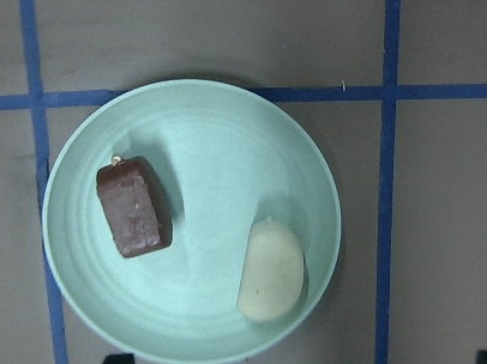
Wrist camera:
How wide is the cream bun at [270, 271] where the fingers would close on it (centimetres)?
4 cm.

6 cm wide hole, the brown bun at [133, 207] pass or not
Yes.

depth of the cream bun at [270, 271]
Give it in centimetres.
36 cm.

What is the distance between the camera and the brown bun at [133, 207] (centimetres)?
35 cm.

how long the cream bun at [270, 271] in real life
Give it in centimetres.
7 cm.

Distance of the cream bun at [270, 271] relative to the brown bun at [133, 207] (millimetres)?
97 mm.

